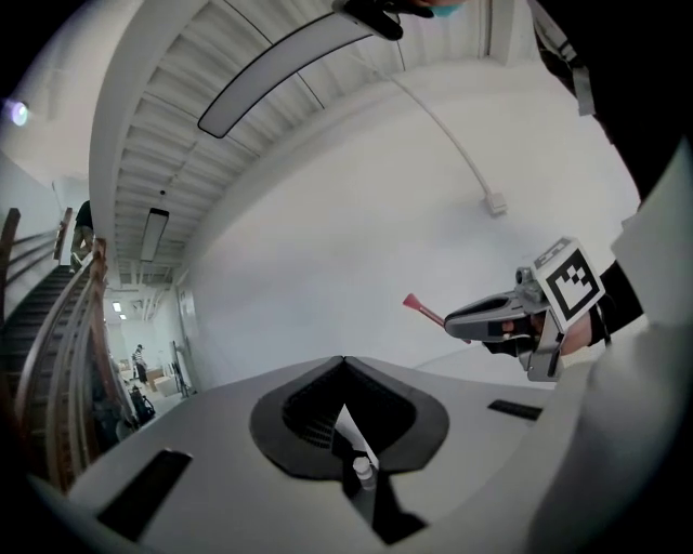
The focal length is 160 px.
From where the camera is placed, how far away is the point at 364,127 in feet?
2.631

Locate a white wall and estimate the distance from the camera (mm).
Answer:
(325,249), 891 mm

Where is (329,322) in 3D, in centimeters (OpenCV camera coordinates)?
(-7.7, 25.3, 87.3)

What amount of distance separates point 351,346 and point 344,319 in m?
0.148

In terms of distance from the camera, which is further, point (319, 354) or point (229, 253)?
point (229, 253)

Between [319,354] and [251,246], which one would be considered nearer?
[319,354]

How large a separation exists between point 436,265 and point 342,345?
0.615 meters

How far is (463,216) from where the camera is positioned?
23.92 inches

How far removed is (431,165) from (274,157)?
1190 millimetres

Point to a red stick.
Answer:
(420, 310)

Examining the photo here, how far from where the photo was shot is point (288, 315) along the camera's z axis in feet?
3.272

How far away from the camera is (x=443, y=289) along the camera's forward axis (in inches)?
25.40

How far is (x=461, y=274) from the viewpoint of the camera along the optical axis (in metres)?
0.614

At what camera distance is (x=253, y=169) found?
48.53 inches

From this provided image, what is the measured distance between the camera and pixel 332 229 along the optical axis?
34.44 inches

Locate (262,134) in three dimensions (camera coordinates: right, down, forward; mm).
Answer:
(-676, -1188, 1022)

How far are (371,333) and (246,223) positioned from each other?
128.1 centimetres

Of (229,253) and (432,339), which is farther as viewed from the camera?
(229,253)

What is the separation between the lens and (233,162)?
3.814ft
